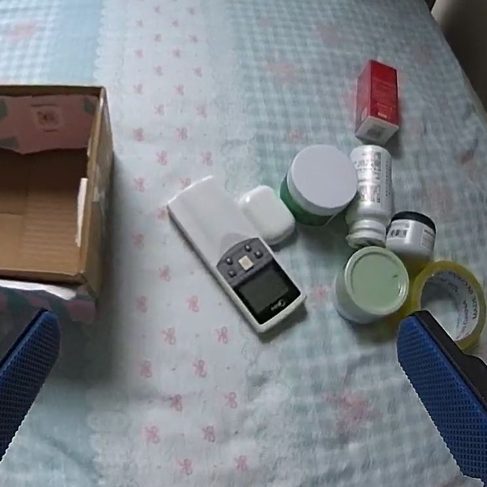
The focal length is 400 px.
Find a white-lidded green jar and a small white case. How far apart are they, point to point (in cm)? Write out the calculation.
White-lidded green jar: pixel (320, 185), depth ≈ 38.3 cm
Small white case: pixel (266, 214), depth ≈ 40.2 cm
Offset across the image ≈ 5.8 cm
Depth offset = 40.2 − 38.3 = 1.9 cm
Distance = √(offset across the image² + depth offset²) = √(5.8² + 1.9²) = 6.1 cm
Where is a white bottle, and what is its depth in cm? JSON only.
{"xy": [371, 193], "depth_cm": 39.6}
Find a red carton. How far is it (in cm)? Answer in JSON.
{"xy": [377, 100], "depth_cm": 46.1}
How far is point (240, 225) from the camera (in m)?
0.391
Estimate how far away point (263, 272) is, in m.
0.372
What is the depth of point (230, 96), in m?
0.472
